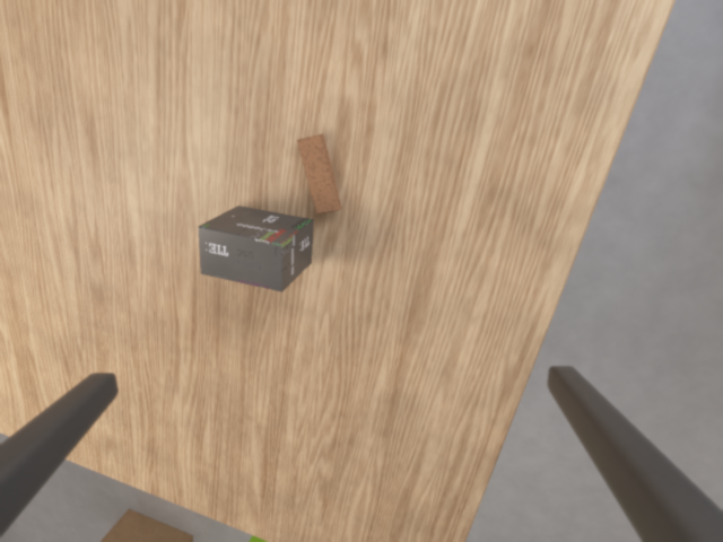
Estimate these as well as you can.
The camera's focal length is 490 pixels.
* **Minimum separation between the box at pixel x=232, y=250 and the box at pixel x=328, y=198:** 0.4 inches
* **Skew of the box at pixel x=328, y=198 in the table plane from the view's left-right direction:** 76°
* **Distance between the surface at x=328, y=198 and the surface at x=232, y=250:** 3.7 inches
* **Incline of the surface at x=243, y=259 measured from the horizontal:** 0°
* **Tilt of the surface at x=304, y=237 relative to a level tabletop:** 90°
